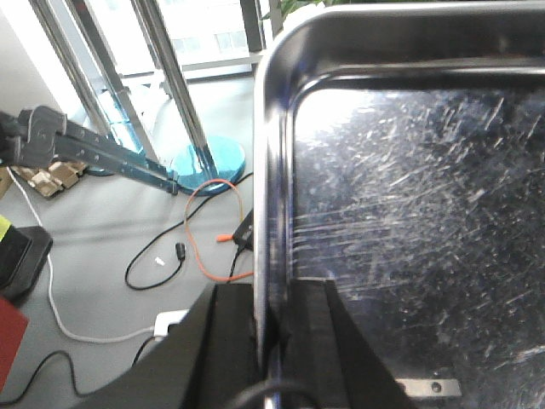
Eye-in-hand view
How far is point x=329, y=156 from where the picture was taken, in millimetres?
Somewhere near 164 millimetres.
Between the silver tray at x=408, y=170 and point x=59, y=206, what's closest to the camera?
That would be the silver tray at x=408, y=170.
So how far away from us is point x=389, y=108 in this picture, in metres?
0.168 metres from the camera.
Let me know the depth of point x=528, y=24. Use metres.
It's about 0.167 metres away.
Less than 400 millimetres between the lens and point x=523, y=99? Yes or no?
Yes.
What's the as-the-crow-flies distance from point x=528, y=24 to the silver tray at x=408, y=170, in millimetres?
Estimated: 75 millimetres.
